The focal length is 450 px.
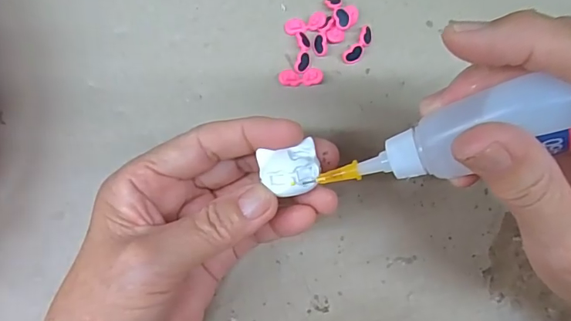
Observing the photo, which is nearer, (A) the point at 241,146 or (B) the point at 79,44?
(A) the point at 241,146

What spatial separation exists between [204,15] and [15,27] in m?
0.110

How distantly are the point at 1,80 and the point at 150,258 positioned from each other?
0.164 meters

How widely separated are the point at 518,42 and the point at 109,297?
160mm

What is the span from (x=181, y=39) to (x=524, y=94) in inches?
7.33

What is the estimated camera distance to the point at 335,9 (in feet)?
0.824

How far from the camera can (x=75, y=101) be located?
0.834 feet

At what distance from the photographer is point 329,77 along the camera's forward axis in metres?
0.254

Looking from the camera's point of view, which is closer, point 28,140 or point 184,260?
point 184,260

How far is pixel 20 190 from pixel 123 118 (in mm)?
69

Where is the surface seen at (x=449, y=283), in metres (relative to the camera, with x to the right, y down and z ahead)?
(0.090, 0.067, 0.246)

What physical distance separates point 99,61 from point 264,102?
0.098 meters

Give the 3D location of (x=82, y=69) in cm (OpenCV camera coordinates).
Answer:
(-11.6, -5.2, 25.7)

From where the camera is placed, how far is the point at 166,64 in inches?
10.10

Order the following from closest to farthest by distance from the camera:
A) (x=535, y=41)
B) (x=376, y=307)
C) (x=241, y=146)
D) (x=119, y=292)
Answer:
(x=535, y=41)
(x=119, y=292)
(x=241, y=146)
(x=376, y=307)

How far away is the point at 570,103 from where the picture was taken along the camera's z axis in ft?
0.440

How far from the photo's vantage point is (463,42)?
0.134 m

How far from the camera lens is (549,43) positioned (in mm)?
124

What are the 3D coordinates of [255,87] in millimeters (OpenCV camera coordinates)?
(-17, -41, 254)

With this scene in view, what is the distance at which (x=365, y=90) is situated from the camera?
251 millimetres

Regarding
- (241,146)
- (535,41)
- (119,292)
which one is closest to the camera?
(535,41)

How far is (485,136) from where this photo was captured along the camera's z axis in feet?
0.435

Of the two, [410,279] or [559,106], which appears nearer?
[559,106]
